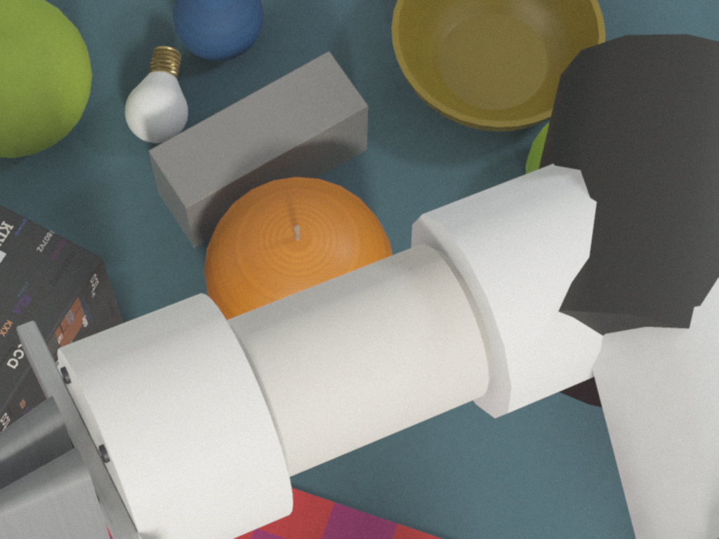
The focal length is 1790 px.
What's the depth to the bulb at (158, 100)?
81.7cm
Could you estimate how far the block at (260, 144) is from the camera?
79.1cm
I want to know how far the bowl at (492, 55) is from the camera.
85.6cm
